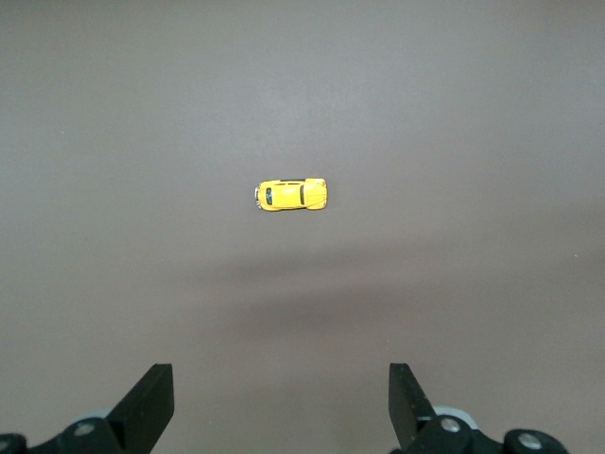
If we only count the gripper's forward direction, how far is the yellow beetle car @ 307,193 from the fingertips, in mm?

About 402 millimeters, forward only.

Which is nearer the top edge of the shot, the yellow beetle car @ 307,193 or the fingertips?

The yellow beetle car @ 307,193 is nearer the top of the shot than the fingertips.

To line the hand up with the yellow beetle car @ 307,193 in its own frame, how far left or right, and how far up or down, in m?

You'd move 0.013 meters right and 0.084 meters up.

